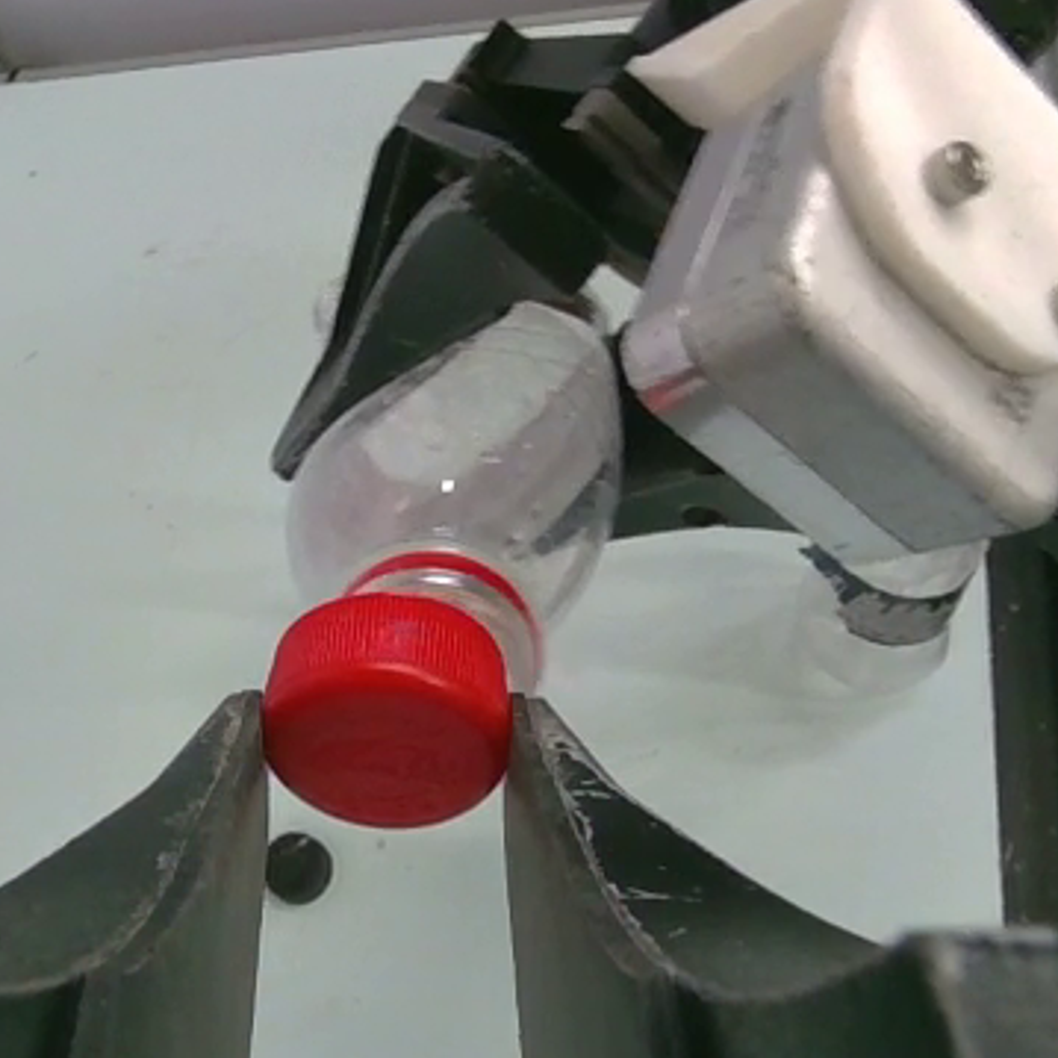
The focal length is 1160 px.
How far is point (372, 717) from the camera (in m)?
0.140
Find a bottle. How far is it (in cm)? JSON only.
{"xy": [458, 499], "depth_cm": 18.5}
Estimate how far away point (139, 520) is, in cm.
62.6
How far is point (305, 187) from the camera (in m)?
0.714
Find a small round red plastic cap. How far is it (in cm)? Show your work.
Position in the image: (384, 694)
Opposite edges: (263, 710), (508, 710)
Size in pixels = 508 − 263 = 245 px
Physical size ≈ 3.0 cm
Distance = focal length × physical size / size in pixels = 1160 × 3.0 / 245 = 14.2 cm
